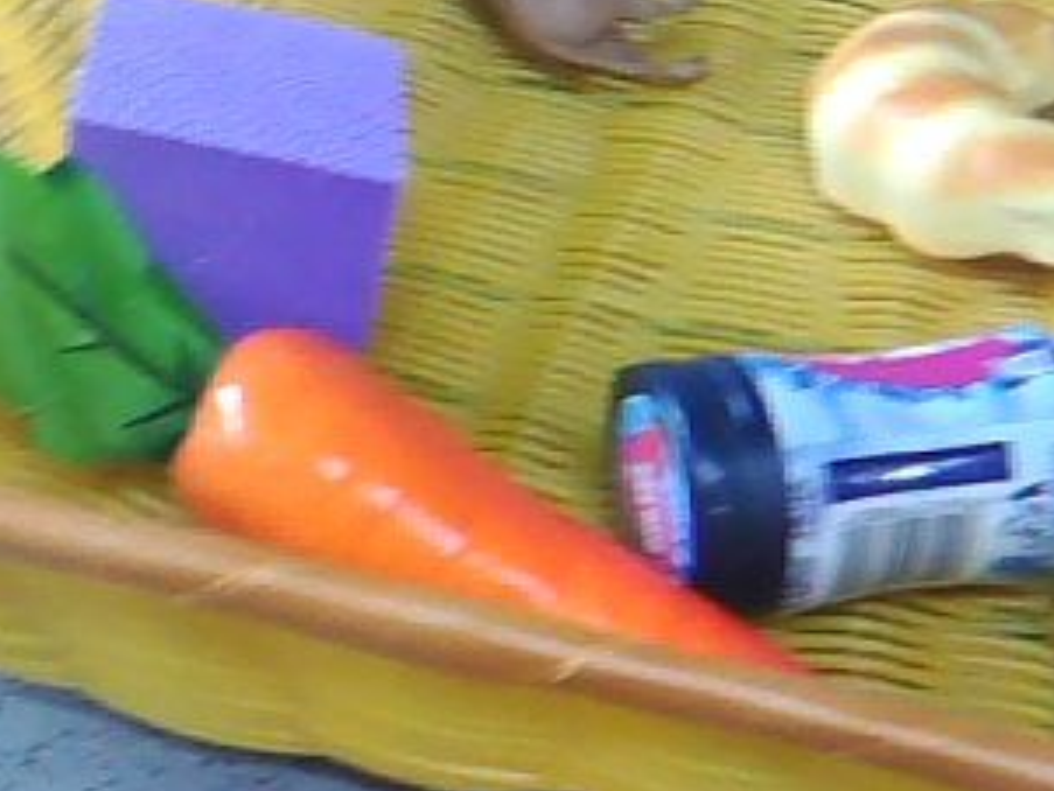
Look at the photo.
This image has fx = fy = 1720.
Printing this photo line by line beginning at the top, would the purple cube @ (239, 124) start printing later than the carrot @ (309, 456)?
no
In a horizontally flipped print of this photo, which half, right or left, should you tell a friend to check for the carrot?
right
